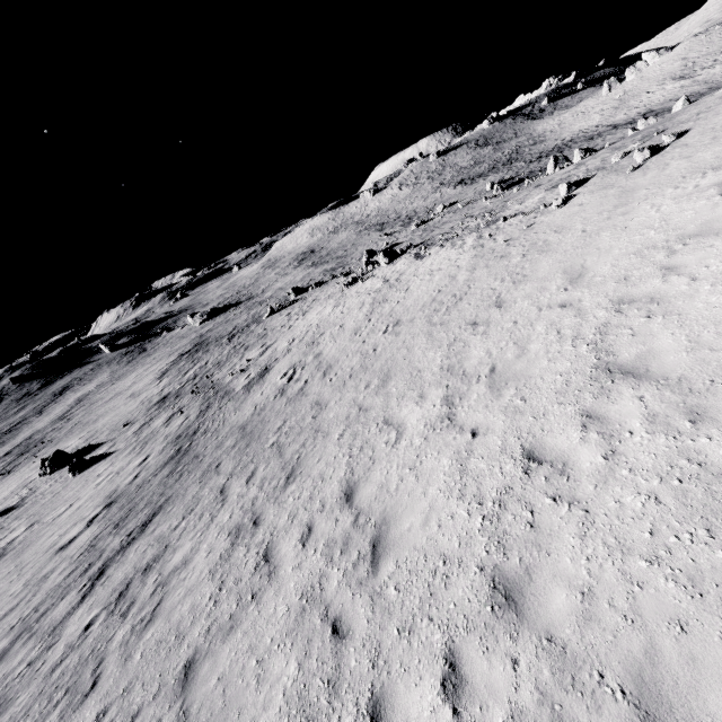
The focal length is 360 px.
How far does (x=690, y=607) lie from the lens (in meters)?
3.57

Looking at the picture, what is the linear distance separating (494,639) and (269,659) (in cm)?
372

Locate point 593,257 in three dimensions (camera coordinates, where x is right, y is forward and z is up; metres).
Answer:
(6.24, 9.67, 2.77)

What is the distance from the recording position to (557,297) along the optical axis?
929 cm

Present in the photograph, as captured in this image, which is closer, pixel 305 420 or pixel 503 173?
pixel 305 420

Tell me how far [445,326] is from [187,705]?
1077 cm

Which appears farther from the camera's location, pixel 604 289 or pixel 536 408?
pixel 604 289

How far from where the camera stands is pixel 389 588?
5680mm

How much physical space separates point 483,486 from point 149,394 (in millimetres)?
36160

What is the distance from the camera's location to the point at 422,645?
15.6 feet

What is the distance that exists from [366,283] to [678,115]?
1838cm

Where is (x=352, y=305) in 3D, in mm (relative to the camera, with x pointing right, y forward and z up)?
(-540, 23047, 3565)

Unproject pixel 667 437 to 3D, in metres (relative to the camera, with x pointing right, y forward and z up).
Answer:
(4.20, 4.95, -1.04)

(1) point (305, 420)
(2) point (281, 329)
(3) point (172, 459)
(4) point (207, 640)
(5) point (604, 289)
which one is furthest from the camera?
(2) point (281, 329)

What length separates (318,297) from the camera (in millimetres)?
36781

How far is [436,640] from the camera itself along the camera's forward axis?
4.71 m

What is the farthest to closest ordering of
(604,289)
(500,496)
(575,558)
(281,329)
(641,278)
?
(281,329)
(604,289)
(641,278)
(500,496)
(575,558)

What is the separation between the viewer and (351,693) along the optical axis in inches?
188

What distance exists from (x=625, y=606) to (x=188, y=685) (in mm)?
6899

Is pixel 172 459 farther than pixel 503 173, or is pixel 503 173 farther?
pixel 503 173

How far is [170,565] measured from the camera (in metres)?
9.42

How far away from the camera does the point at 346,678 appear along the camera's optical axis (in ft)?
16.3

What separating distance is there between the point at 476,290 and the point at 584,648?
427 inches
